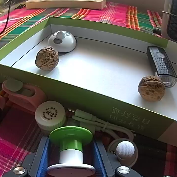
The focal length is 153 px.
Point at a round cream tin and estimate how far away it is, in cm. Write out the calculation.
Position in the image: (50, 116)
Edge pixels: (36, 123), (64, 107)
Size in the image = sqrt((64 - 36)^2 + (123 - 107)^2) = 32 px
Physical size: about 2.7 cm
Depth = focal length * physical size / size in the image = 153 * 2.7 / 32 = 12.9 cm
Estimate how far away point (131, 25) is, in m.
0.284
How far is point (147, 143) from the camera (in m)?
0.122
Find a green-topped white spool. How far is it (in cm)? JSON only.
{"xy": [72, 150], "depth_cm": 10.1}
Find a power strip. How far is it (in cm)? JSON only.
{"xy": [65, 2], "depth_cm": 37.7}
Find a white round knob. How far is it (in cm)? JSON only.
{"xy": [62, 41], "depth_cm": 20.6}
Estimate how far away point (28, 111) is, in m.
0.154
